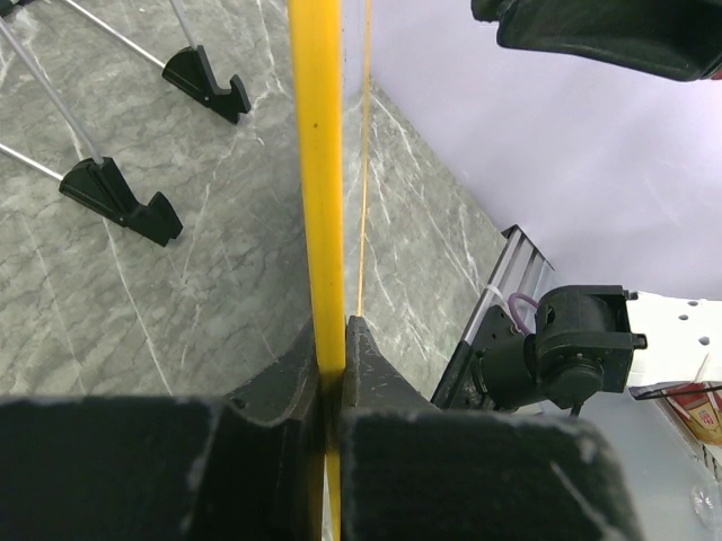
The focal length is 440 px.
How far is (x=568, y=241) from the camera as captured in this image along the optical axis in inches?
25.24

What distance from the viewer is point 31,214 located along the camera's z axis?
0.857 ft

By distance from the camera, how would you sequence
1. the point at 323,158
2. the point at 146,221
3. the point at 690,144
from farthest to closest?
1. the point at 690,144
2. the point at 146,221
3. the point at 323,158

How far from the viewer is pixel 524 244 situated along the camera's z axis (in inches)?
25.61

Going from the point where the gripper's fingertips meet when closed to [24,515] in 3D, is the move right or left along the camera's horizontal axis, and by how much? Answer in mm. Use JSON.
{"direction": "left", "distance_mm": 17}

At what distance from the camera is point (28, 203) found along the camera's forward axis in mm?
263

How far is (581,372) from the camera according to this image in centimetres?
33.4

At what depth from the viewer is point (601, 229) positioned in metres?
0.61

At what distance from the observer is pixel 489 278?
0.55 meters

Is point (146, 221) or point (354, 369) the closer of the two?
point (354, 369)

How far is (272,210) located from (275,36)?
0.806ft

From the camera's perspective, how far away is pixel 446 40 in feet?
1.86

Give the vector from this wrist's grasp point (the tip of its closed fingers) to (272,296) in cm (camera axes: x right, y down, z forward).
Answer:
(-6.1, 0.1, 19.2)

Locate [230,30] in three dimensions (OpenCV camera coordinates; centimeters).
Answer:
(-13.3, -25.1, 45.3)

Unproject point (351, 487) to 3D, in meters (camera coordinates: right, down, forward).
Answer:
(-0.001, 0.015, 0.031)

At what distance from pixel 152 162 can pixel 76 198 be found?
0.222 feet

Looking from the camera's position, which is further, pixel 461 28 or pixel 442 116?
pixel 442 116

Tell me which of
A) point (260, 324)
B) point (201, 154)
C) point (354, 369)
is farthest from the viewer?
point (201, 154)

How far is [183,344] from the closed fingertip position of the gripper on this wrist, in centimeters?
17.4

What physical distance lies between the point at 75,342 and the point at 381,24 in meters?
0.54

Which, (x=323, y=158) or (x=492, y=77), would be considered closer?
(x=323, y=158)

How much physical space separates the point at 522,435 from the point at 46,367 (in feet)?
0.89

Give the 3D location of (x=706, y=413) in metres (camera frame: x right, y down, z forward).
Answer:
(0.557, 0.224, 0.700)

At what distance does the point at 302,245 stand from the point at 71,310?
0.18m

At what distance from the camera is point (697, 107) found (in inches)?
19.25

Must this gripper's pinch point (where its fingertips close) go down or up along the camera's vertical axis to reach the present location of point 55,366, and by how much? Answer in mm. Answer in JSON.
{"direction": "down", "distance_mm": 33}

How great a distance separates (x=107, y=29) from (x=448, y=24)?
39.3 centimetres
